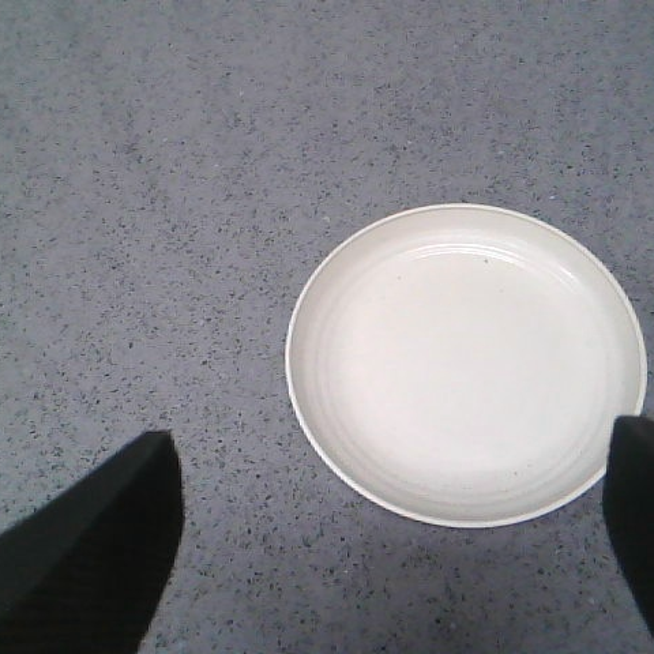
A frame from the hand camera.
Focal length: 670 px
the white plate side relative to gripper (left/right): Right
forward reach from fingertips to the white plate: 248 millimeters
